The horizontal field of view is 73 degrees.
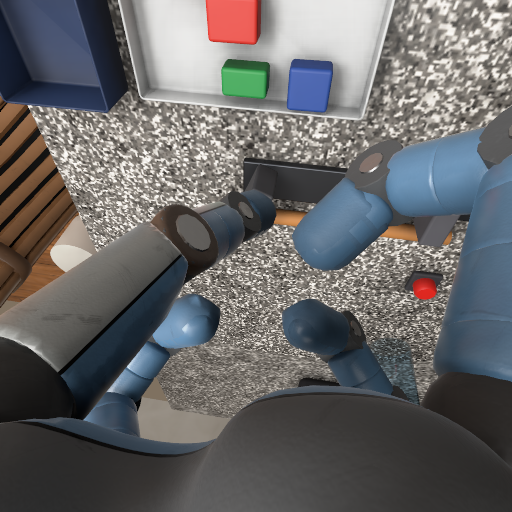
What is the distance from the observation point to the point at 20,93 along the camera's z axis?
415 millimetres

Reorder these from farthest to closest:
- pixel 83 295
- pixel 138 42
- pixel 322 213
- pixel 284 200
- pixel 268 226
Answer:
pixel 284 200, pixel 138 42, pixel 268 226, pixel 322 213, pixel 83 295

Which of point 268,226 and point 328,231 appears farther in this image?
point 268,226

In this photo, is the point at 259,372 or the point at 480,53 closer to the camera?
the point at 480,53

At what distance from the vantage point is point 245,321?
806 mm

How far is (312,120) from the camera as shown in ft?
1.396

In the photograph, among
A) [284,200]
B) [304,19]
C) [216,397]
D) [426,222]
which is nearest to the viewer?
[304,19]

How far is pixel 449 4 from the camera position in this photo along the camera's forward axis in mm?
323

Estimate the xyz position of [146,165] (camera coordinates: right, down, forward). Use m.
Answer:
(-0.163, -0.135, 0.514)

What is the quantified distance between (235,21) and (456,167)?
1.072ft

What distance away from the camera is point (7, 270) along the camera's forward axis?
86.8cm

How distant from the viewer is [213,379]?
3.612ft

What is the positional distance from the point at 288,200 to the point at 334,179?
7.4 cm

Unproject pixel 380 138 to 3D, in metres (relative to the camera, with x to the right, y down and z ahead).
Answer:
(0.155, -0.146, 0.430)

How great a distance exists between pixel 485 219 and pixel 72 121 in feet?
1.765

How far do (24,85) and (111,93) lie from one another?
12.9cm

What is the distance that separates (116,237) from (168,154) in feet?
0.769

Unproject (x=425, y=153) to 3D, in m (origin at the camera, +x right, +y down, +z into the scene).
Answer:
(0.044, -0.027, 0.091)

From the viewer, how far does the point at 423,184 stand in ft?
0.297

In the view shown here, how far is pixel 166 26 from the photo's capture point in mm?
370

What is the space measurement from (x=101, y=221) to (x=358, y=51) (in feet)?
1.607

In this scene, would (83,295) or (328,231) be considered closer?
(83,295)

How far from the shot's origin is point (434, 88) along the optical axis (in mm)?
378
